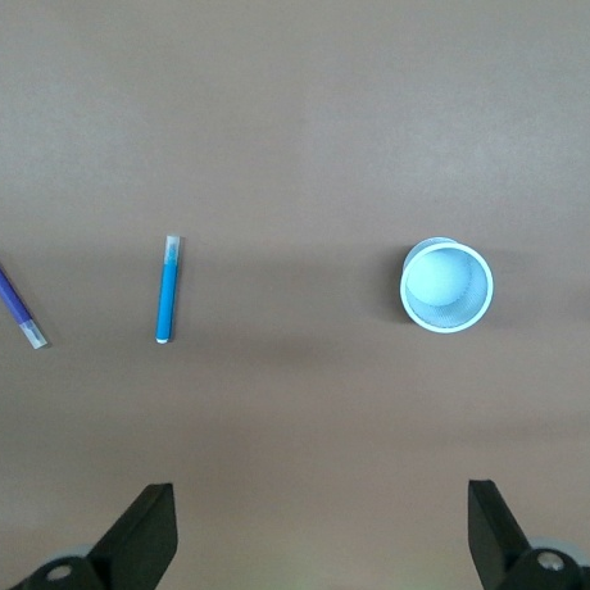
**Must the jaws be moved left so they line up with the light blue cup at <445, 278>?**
no

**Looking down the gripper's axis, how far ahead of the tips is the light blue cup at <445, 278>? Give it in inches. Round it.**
16 in

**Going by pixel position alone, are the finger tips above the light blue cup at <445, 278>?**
no

